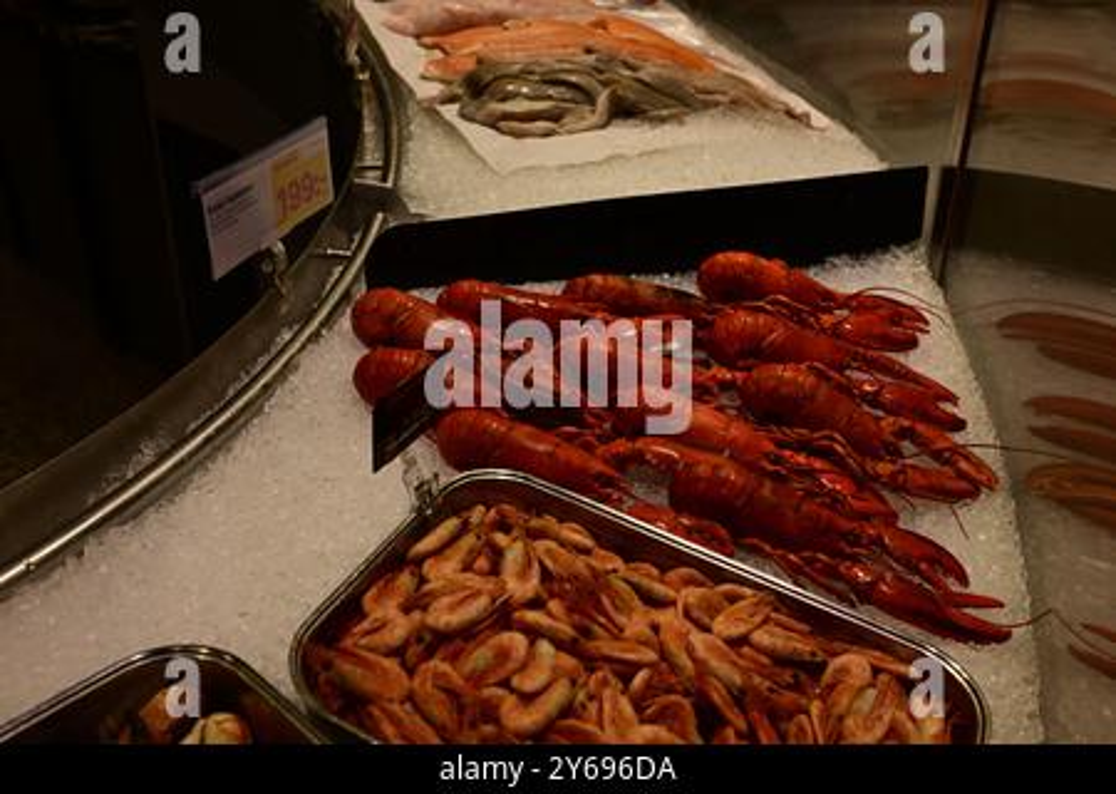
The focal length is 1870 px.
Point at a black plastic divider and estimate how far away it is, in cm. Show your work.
Pixel: (655, 229)
Opposite edges: (368, 259), (923, 204)
Size in the image = sqrt((923 - 368)^2 + (259 - 204)^2) = 558 px
Actual size ≈ 47.3 cm
Depth = focal length * actual size / size in the image = 1870 * 47.3 / 558 = 158.5 cm
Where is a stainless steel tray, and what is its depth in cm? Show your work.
Pixel: (628, 547)
Opposite edges: (370, 557), (975, 686)
Size in the image = sqrt((975 - 370)^2 + (686 - 557)^2) = 619 px
Actual size ≈ 40.9 cm
Depth = focal length * actual size / size in the image = 1870 * 40.9 / 619 = 123.6 cm
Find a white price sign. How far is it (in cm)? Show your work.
Pixel: (266, 194)
Opposite edges: (209, 246), (328, 137)
Size in the image = sqrt((328 - 209)^2 + (246 - 137)^2) = 161 px
Actual size ≈ 12.5 cm
Depth = focal length * actual size / size in the image = 1870 * 12.5 / 161 = 145.2 cm
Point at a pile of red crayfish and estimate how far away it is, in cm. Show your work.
Pixel: (745, 428)
Opposite edges: (358, 303), (993, 487)
Size in the image = sqrt((993 - 358)^2 + (487 - 303)^2) = 661 px
Actual size ≈ 49.2 cm
Depth = focal length * actual size / size in the image = 1870 * 49.2 / 661 = 139.2 cm
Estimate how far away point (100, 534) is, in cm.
128.5
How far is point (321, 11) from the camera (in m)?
1.913
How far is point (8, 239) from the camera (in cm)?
164.9
